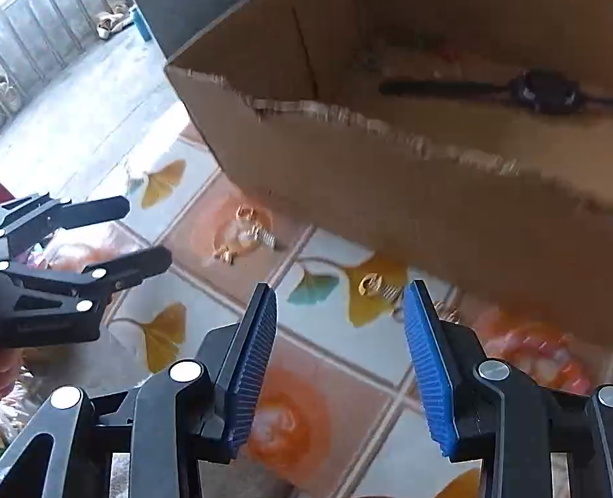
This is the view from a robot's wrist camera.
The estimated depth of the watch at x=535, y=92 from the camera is 280 mm.
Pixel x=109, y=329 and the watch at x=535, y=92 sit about 387 mm from each other.
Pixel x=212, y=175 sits 337 mm from the camera.
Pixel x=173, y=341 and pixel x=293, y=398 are 93 mm apart.
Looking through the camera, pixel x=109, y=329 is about 282 mm away.
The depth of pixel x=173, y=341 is 263 mm.
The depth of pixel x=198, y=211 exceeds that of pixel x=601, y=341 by 133 mm.
